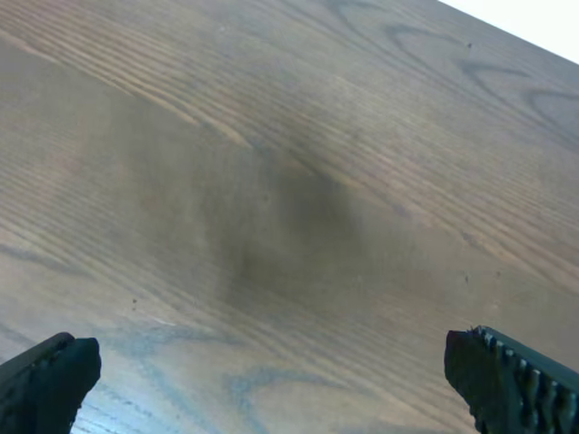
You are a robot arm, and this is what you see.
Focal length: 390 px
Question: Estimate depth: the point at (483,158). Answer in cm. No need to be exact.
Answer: About 47cm

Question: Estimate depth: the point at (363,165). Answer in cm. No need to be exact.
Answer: About 43cm

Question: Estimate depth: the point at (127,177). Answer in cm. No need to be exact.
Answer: About 37cm

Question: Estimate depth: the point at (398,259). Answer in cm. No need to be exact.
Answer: About 40cm

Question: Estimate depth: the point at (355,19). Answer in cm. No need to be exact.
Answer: About 51cm

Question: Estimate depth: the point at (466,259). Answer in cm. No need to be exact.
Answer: About 41cm

